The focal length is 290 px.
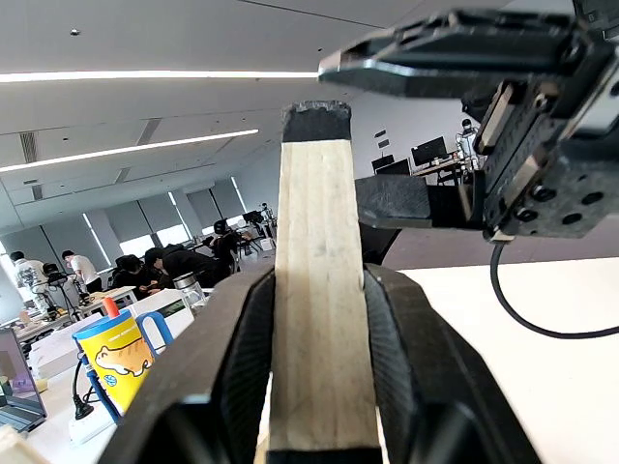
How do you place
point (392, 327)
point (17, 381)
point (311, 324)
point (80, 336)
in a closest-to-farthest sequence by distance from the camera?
1. point (392, 327)
2. point (311, 324)
3. point (80, 336)
4. point (17, 381)

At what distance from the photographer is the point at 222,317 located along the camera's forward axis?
0.211 ft

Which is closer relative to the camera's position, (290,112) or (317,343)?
(317,343)

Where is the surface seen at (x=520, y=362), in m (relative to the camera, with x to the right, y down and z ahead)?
(0.251, 0.133, 0.359)

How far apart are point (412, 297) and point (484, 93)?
10.5 centimetres

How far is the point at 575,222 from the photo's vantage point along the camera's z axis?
0.132m

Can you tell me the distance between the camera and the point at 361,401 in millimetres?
74

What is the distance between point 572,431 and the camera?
260 mm

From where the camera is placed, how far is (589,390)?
0.292 m

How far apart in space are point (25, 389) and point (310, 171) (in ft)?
3.391

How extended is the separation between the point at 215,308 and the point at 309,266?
0.034m

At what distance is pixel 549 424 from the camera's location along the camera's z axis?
0.275 m

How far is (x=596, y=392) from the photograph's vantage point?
28.6 cm

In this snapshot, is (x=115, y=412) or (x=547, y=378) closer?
(x=547, y=378)

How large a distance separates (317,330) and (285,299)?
14 mm

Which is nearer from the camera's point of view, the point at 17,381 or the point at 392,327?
the point at 392,327

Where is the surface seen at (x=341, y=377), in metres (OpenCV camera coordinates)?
(0.007, 0.033, 0.077)

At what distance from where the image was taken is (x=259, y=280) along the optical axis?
8.0cm

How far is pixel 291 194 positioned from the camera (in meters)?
0.107

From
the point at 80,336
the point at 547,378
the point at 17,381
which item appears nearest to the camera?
the point at 547,378

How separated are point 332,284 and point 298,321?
0.049 feet

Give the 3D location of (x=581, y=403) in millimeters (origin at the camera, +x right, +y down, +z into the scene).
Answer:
(259, 147, 282)

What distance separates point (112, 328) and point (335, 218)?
529 millimetres
